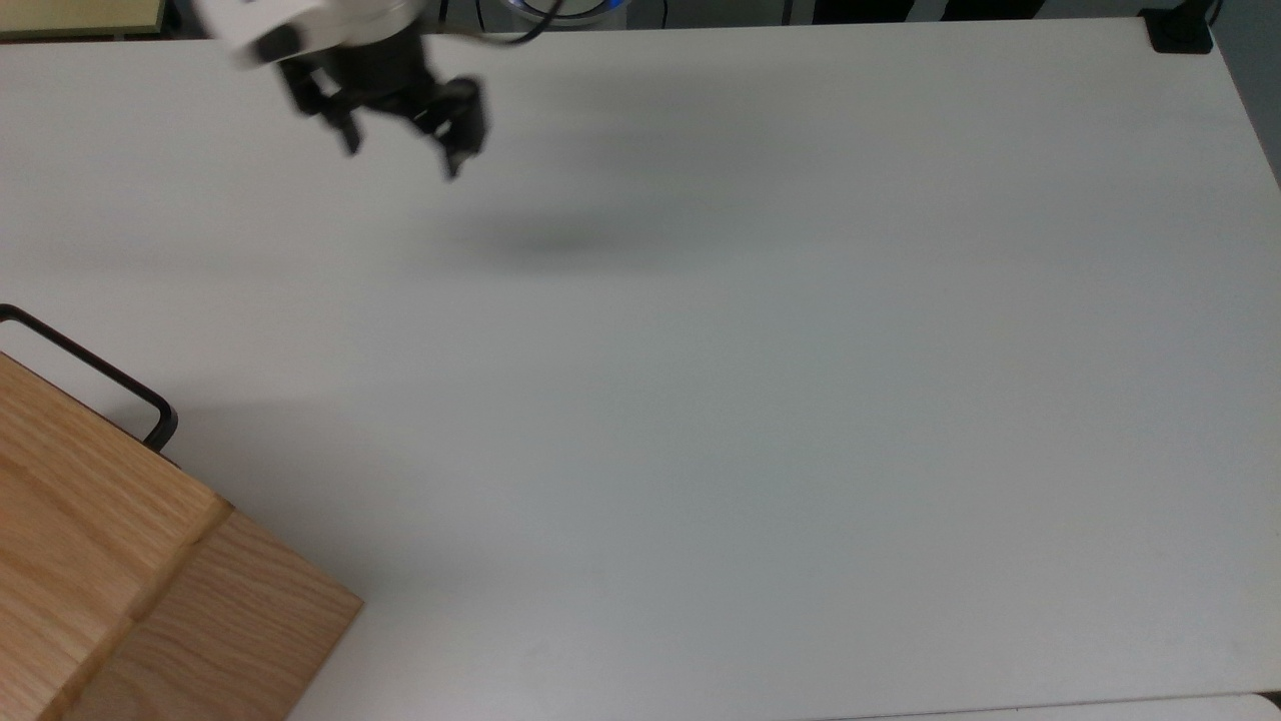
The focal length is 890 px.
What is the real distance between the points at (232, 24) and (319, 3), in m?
0.052
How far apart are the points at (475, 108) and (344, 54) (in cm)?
10.8
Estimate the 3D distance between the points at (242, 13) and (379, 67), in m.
0.087
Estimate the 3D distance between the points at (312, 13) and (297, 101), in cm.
16.5
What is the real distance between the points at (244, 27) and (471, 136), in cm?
17.6
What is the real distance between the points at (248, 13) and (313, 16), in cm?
3.6
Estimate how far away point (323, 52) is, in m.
0.558
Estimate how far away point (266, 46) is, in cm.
51.3
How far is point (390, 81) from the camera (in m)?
0.583
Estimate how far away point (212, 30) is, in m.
0.508
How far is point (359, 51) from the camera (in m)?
0.550
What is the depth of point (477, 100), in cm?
63.3
